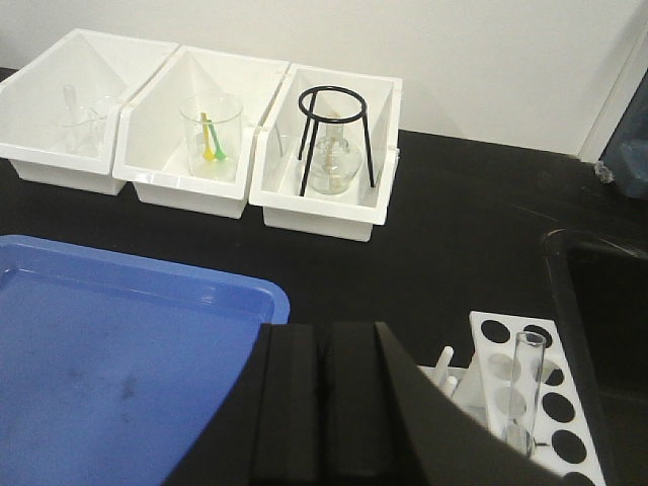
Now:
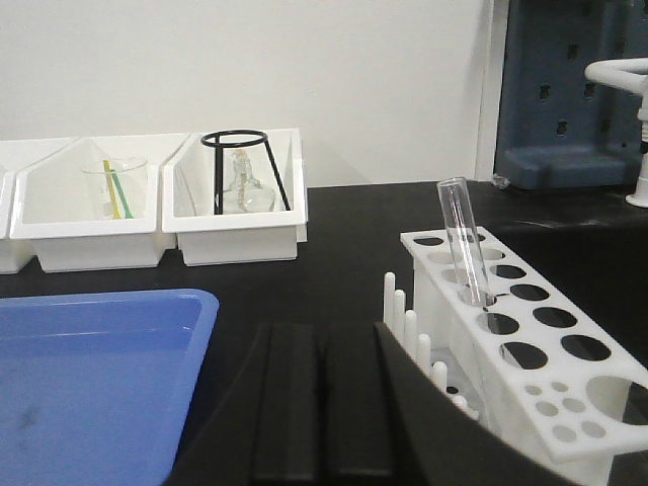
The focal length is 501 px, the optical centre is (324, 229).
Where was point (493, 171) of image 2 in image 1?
[600, 157]
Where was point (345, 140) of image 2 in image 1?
[450, 90]
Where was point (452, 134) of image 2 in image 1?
[570, 106]
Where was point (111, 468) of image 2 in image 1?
hidden
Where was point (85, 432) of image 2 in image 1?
[172, 416]
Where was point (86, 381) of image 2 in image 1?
[174, 356]
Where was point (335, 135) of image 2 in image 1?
[440, 83]
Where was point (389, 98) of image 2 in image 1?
[512, 56]
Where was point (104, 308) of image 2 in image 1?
[193, 283]
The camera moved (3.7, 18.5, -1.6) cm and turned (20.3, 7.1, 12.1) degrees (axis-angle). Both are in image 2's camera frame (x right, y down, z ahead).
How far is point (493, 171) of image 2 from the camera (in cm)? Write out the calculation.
Match in image 1: (600, 157)
Lens distortion: small
Without the rotation = (600, 157) rotated by (-20.3, -7.1, -12.1) degrees = (521, 287)
Disparity in y = 287 - 171 = 116 px
Pixels from centre = 287 - 229 = 58 px
Depth = (focal length · move down - pixels from centre · move ahead) / disparity = (501 · 18.5 - 58 · (-1.6)) / 116 = (9268.5 - (-92.8)) / 116 = 9361.3 / 116 = 80.7 cm
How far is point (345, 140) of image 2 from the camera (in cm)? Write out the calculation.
Match in image 1: (450, 90)
Lens distortion: small
Without the rotation = (450, 90) rotated by (-20.3, -7.1, -12.1) degrees = (370, 255)
Disparity in y = 255 - 140 = 115 px
Pixels from centre = 255 - 229 = 26 px
Depth = (focal length · move down - pixels from centre · move ahead) / disparity = (501 · 18.5 - 26 · (-1.6)) / 115 = (9268.5 - (-41.6)) / 115 = 9310.1 / 115 = 81.0 cm
